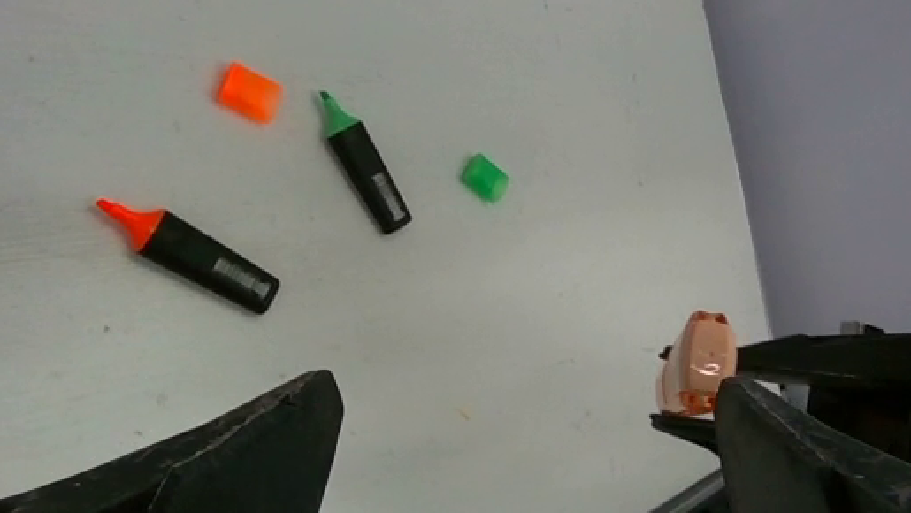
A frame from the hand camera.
my fingertips and the orange cap seen at <250, 92>, less than 20 in apart? Reply YES or NO. YES
How far forward along the gripper's pointing direction does the green cap seen at <482, 176> sit relative to the gripper's fingertips? Answer in inches. about 12.9 in
how much to nudge the hand left or right for the green cap seen at <482, 176>
Answer in inches. left by 1.9 in
